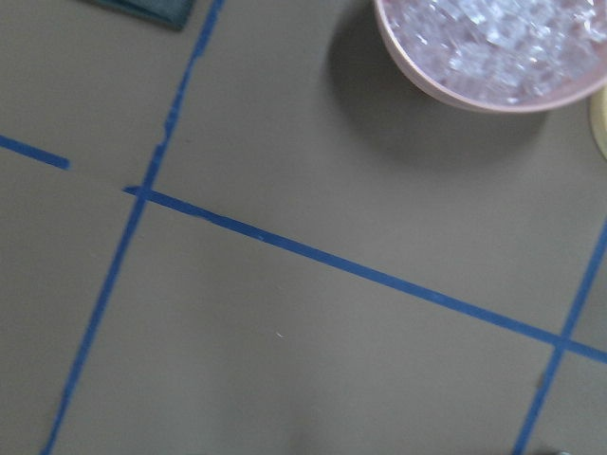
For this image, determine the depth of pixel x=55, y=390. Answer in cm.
39.5 cm.
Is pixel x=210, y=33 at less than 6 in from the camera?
No.
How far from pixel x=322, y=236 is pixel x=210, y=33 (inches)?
8.1 in.
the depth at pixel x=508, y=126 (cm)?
39.0 cm.
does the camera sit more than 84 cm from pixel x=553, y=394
No.
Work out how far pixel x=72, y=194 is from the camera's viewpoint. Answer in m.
0.391 m.
